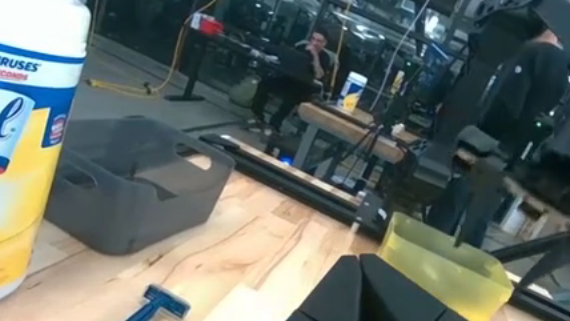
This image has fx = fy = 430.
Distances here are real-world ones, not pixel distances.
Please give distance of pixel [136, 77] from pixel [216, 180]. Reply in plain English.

About 383.4 cm, straight-line.

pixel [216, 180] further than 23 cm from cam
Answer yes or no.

Yes

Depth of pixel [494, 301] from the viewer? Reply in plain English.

Somewhere near 55.5 cm.

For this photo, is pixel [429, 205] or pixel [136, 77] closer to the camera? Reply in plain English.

Going with pixel [429, 205].

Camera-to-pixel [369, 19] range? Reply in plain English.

It's 379.9 cm away.

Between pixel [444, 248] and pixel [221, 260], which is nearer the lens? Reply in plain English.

Pixel [221, 260] is in front.

